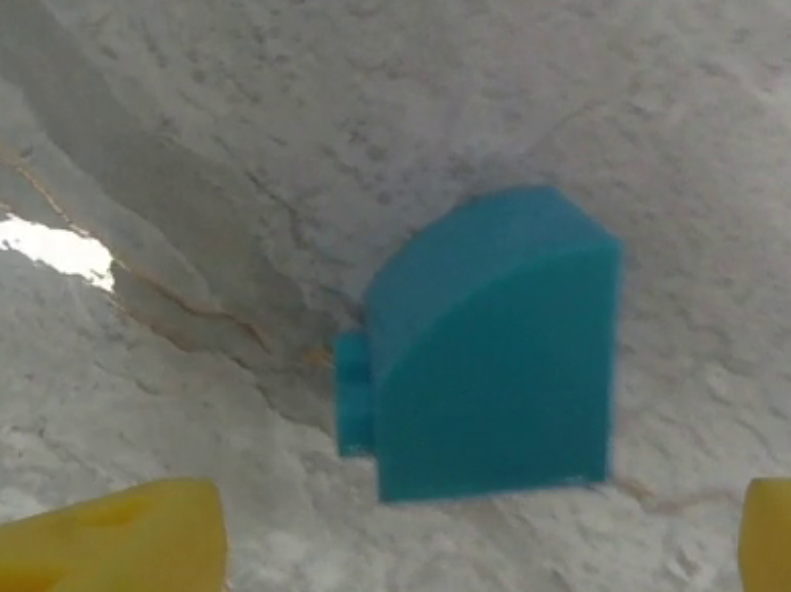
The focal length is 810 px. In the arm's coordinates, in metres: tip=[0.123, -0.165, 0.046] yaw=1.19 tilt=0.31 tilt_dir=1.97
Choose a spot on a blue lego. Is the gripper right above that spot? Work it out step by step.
Blue lego: at (474, 377)
Spot straight below the gripper: (471, 501)
Offset right in the image ≈ 0.000 m
Offset up in the image ≈ 0.016 m
Image right, in the arm's axes = (cos(yaw), sin(yaw)) = (cos(1.19), sin(1.19)) = (0.372, 0.928)
Image up, in the arm's axes = (-sin(yaw), cos(yaw)) = (-0.928, 0.372)
Move = offset right · image right + offset up · image up = 0.000 · (0.372, 0.928) + 0.016 · (-0.928, 0.372) = (-0.015, 0.006) m
New position = tip + move = (0.123, -0.165) + (-0.015, 0.006) = (0.108, -0.159) m
Distance to move = √((-0.015)² + 0.006²) = 0.016 m
Lined up (within 0.02 m)? 0.016 < 0.02, so yes
